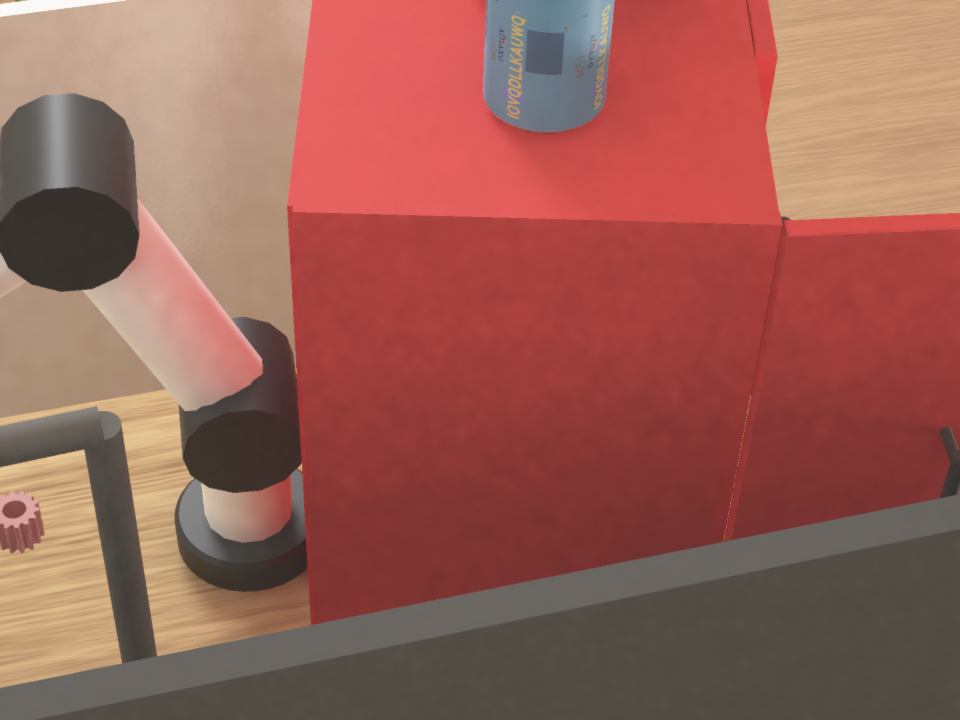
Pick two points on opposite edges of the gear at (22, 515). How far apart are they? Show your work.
Physical span ≈ 3.6 cm
Endpoints: (22, 491), (22, 552)
Span in the image = 552 - 491 = 61 px
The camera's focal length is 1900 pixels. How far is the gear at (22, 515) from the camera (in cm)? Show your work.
Distance from the camera = focal length · physical span / span in the image = 1900 · 3.6 / 61 = 112.1 cm
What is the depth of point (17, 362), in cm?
207.3
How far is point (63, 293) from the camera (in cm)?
202.2
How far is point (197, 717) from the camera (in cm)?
84.1
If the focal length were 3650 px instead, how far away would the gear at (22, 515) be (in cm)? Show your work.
Distance from the camera = focal length · physical span / span in the image = 3650 · 3.6 / 61 = 215.4 cm
